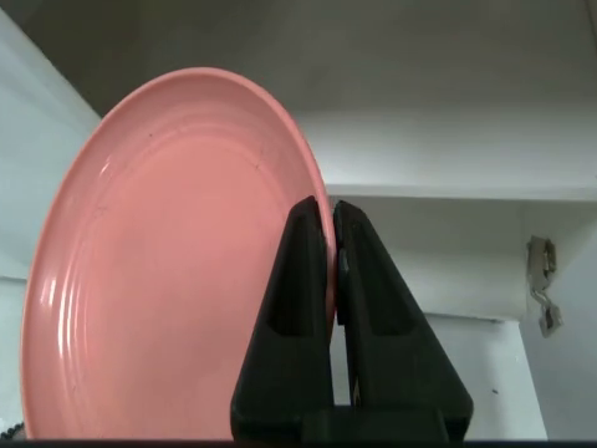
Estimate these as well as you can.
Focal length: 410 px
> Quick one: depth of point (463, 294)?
Depth: 0.513 meters.
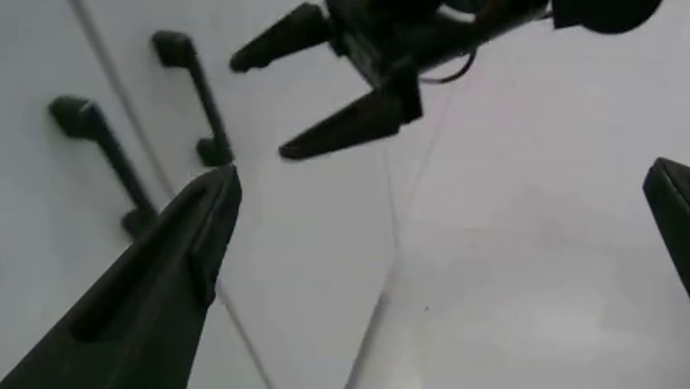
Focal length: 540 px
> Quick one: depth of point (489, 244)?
Depth: 1.041 meters.
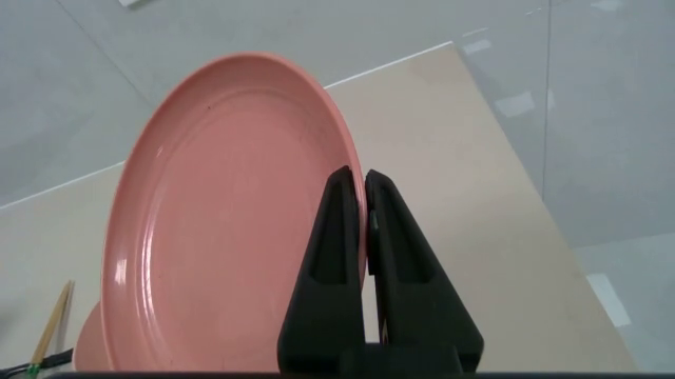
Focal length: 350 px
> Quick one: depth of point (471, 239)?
Depth: 0.339 meters.
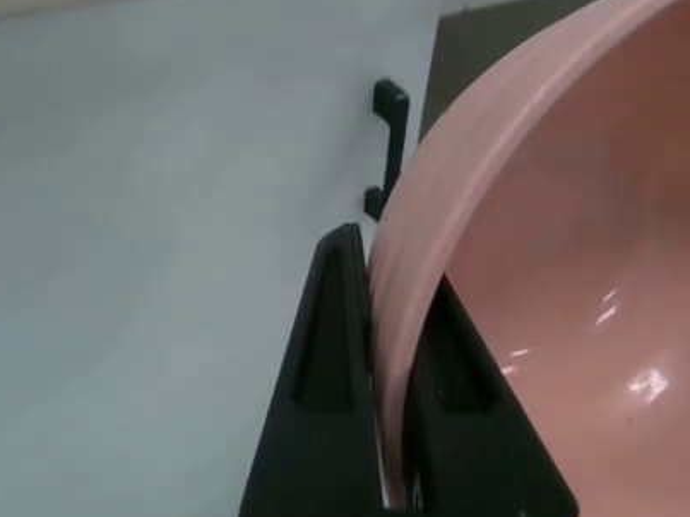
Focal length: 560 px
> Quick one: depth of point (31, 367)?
Depth: 0.338 meters.
